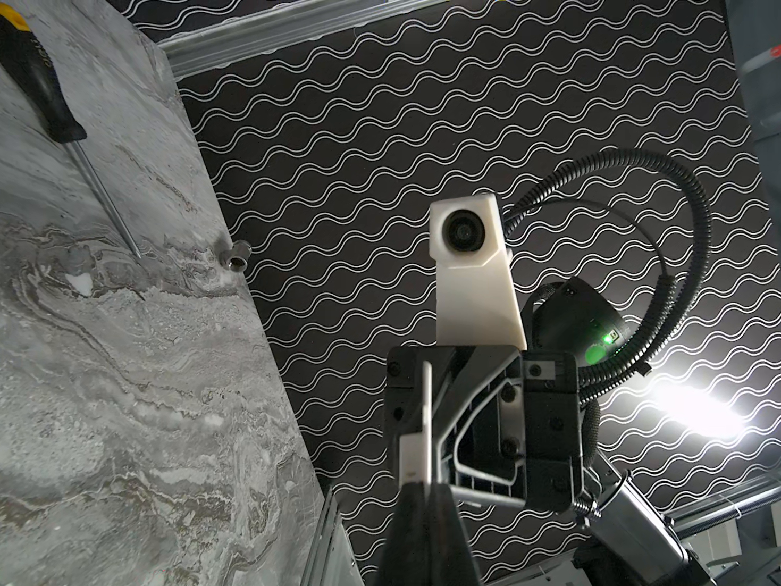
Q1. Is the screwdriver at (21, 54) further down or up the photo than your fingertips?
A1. Up.

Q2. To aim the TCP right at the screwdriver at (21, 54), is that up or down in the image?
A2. Up.

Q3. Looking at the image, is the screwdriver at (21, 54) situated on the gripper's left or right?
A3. Left.

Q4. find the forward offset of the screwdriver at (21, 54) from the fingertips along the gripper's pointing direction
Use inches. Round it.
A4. About 10 inches.

